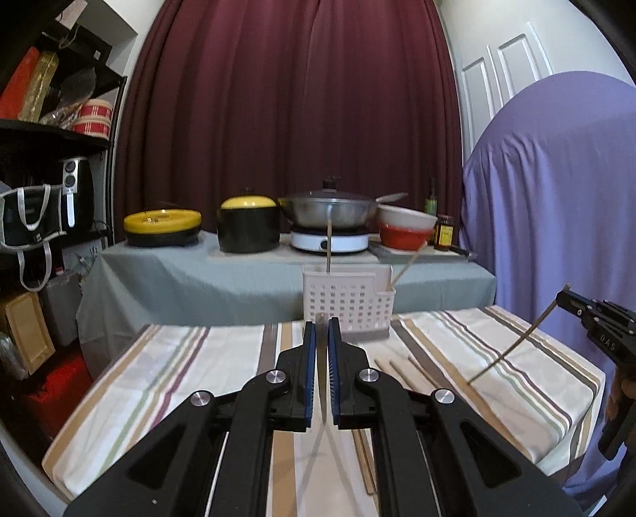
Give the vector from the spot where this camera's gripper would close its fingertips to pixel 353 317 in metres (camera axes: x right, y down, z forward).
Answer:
(0.063, 0.063, 0.342)

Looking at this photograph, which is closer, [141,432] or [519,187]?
[141,432]

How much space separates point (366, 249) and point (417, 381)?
1.656ft

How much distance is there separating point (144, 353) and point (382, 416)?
19.72 inches

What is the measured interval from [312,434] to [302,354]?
0.769ft

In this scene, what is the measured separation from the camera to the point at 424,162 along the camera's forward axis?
106.6 cm

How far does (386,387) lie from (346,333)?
1.382 ft

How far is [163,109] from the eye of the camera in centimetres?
81.6

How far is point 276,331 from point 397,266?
0.41 meters

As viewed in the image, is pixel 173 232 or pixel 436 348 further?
pixel 173 232

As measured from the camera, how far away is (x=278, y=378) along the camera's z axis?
3.07 inches

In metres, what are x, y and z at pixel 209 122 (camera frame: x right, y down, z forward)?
(-0.520, -0.677, 0.900)

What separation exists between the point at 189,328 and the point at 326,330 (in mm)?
491

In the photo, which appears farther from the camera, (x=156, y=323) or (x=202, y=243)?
(x=202, y=243)

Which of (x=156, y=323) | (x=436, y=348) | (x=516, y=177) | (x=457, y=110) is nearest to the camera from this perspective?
(x=436, y=348)

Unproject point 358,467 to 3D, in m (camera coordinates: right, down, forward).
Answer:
(0.042, 0.224, 0.204)

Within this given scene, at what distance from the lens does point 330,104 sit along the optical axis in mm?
942

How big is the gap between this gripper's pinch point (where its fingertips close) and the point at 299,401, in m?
0.06

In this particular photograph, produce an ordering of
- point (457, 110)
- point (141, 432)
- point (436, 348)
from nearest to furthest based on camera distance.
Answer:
point (141, 432)
point (436, 348)
point (457, 110)

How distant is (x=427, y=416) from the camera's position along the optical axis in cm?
6.2

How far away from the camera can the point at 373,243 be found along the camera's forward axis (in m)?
0.86

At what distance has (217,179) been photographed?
1015 millimetres

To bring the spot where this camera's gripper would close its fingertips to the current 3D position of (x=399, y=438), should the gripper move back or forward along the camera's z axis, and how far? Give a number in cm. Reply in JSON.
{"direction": "back", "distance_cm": 8.0}

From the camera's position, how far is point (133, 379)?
29.2 centimetres

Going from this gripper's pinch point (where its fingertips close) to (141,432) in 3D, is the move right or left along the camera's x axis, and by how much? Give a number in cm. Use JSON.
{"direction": "left", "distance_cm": 23.7}

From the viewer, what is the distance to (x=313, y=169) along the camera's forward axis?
3.389ft

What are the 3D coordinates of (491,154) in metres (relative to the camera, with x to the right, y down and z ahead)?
(0.731, -0.484, 0.772)
